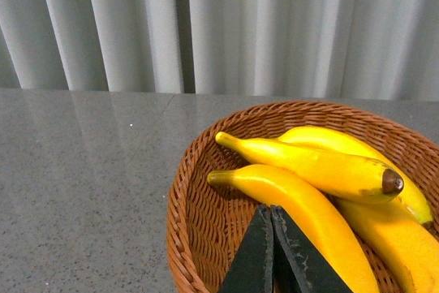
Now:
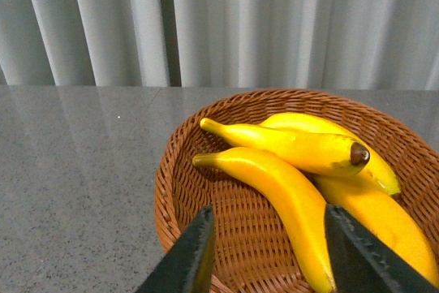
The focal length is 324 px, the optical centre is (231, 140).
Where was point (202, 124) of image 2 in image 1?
[218, 138]
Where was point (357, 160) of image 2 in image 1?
[390, 189]
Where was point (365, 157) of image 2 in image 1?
[399, 186]
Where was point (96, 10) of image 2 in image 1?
[111, 14]
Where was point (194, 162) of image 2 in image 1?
[209, 180]
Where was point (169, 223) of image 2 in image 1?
[182, 254]
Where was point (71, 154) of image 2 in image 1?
[82, 164]
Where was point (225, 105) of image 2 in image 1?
[242, 117]
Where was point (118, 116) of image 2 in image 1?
[131, 124]
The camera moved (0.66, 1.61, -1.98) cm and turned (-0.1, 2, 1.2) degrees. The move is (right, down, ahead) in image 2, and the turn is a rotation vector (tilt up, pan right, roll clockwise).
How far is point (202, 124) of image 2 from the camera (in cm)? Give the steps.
Match in image 1: (218, 138)
Lens distortion: small
Without the rotation = (218, 138) rotated by (0.1, -2, -1.2) degrees = (207, 138)
Parallax in y = 138 - 124 = 14 px
Pixels from centre = 138 - 140 = -2 px
Depth = (focal length * move down - pixels from centre * move ahead) / parallax = (324 * 1.61 - (-2) * (-1.98)) / 14 = (521.64 - 3.96) / 14 = 517.68 / 14 = 37.0 cm
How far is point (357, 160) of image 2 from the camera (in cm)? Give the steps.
Match in image 1: (390, 189)
Lens distortion: small
Without the rotation = (390, 189) rotated by (0.1, -2, -1.2) degrees = (377, 184)
Parallax in y = 184 - 160 = 24 px
Pixels from centre = 184 - 140 = 44 px
Depth = (focal length * move down - pixels from centre * move ahead) / parallax = (324 * 1.61 - 44 * (-1.98)) / 24 = (521.64 - (-87.12)) / 24 = 608.76 / 24 = 25.4 cm
